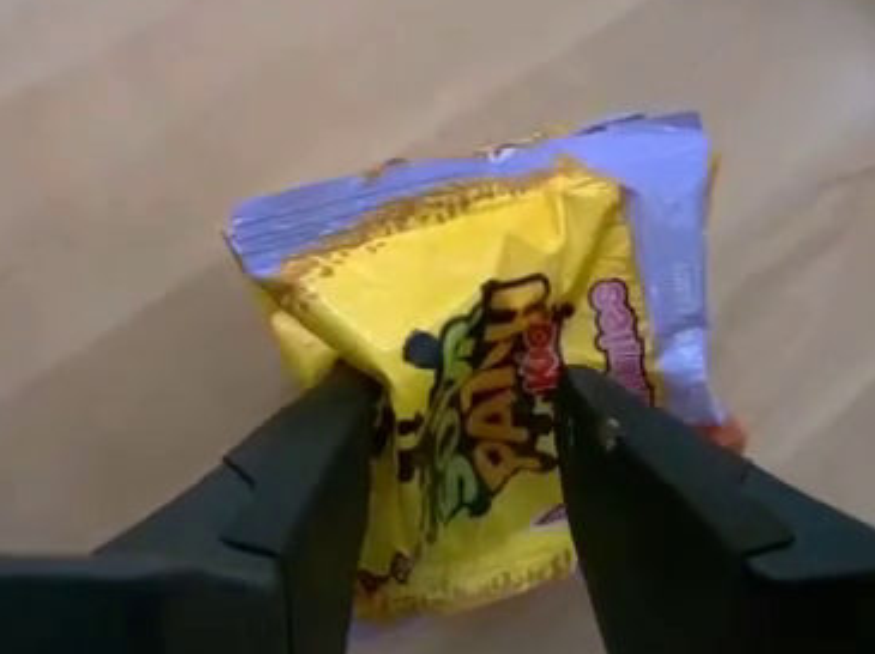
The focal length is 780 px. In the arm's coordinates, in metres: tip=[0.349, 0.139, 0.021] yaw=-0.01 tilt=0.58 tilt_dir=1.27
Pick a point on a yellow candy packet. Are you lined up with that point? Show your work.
Yellow candy packet: at (468, 315)
Going straight down, the gripper lands at: (472, 405)
Error right in the image ≈ -0.005 m
Error up in the image ≈ 0.011 m
Image right, in the arm's axes = (cos(yaw), sin(yaw)) = (cos(-0.01), sin(-0.01)) = (1.000, -0.010)
Image up, in the arm's axes = (-sin(yaw), cos(yaw)) = (0.010, 1.000)
Move = error right × image right + error up × image up = -0.005 × (1.000, -0.010) + 0.011 × (0.010, 1.000) = (-0.005, 0.011) m
New position = tip + move = (0.349, 0.139) + (-0.005, 0.011) = (0.344, 0.150) m
Distance to move = √((-0.005)² + 0.011²) = 0.012 m
Lined up (within 0.02 m)? 0.012 < 0.02, so yes
